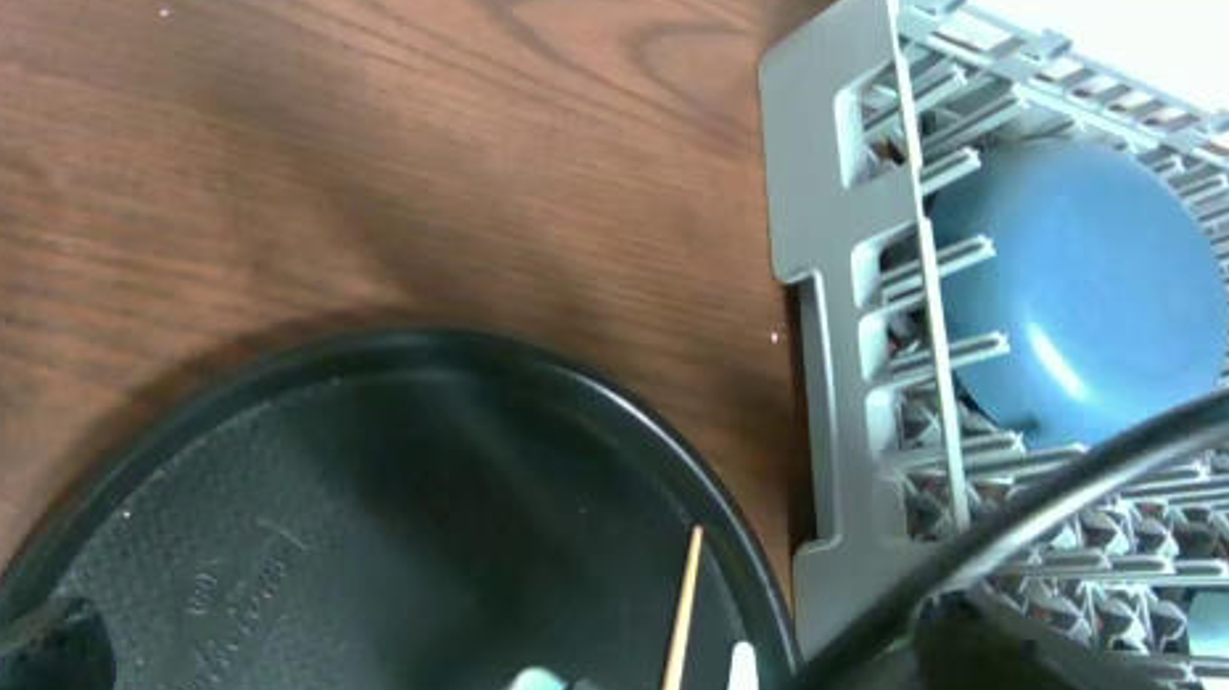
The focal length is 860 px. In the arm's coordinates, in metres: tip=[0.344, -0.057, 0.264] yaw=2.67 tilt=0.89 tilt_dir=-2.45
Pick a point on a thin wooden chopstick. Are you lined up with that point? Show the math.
Thin wooden chopstick: at (691, 561)
Where the gripper would land if lowered straight down: (197, 627)
Gap right in the picture ~ 0.226 m
Gap up in the picture ~ 0.034 m
Picture right, in the arm's axes = (cos(yaw), sin(yaw)) = (cos(2.67), sin(2.67)) = (-0.891, 0.454)
Picture up, in the arm's axes = (-sin(yaw), cos(yaw)) = (-0.454, -0.891)
Move = gap right * picture right + gap up * picture up = 0.226 * (-0.891, 0.454) + 0.034 * (-0.454, -0.891) = (-0.217, 0.072) m
New position = tip + move = (0.344, -0.057) + (-0.217, 0.072) = (0.127, 0.015) m
Distance to move = sqrt((-0.217)**2 + 0.072**2) = 0.229 m
Lined up (within 0.02 m)? 0.229 >= 0.02, so no
